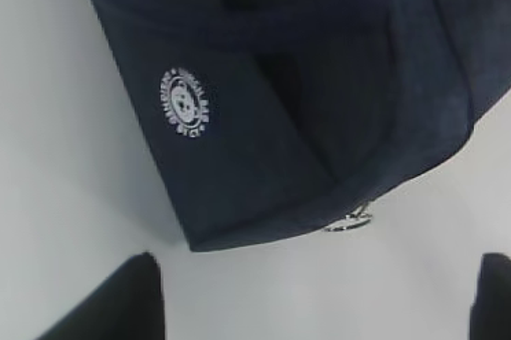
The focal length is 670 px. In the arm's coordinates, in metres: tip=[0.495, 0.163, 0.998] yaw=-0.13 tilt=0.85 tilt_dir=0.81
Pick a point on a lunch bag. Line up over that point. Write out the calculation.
Lunch bag: at (280, 23)
Where the gripper would land: (73, 317)
Error right in the picture ≈ 0.004 m
Error up in the picture ≈ 0.066 m
Picture right, in the arm's axes = (cos(yaw), sin(yaw)) = (cos(-0.13), sin(-0.13)) = (0.992, -0.130)
Picture up, in the arm's axes = (-sin(yaw), cos(yaw)) = (0.130, 0.992)
Move = error right · picture right + error up · picture up = 0.004 · (0.992, -0.130) + 0.066 · (0.130, 0.992) = (0.013, 0.065) m
Target = tip + move = (0.495, 0.163) + (0.013, 0.065) = (0.508, 0.228) m
Distance to move = √(0.013² + 0.065²) = 0.066 m
Already lined up (within 0.02 m)? 0.066 ≥ 0.02, so no
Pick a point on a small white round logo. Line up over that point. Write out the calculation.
Small white round logo: at (187, 102)
Where the gripper would land: (73, 317)
Error right in the picture ≈ 0.011 m
Error up in the picture ≈ 0.066 m
Picture right, in the arm's axes = (cos(yaw), sin(yaw)) = (cos(-0.13), sin(-0.13)) = (0.992, -0.130)
Picture up, in the arm's axes = (-sin(yaw), cos(yaw)) = (0.130, 0.992)
Move = error right · picture right + error up · picture up = 0.011 · (0.992, -0.130) + 0.066 · (0.130, 0.992) = (0.019, 0.064) m
Target = tip + move = (0.495, 0.163) + (0.019, 0.064) = (0.514, 0.227) m
Distance to move = √(0.019² + 0.064²) = 0.067 m
Already lined up (within 0.02 m)? 0.067 ≥ 0.02, so no
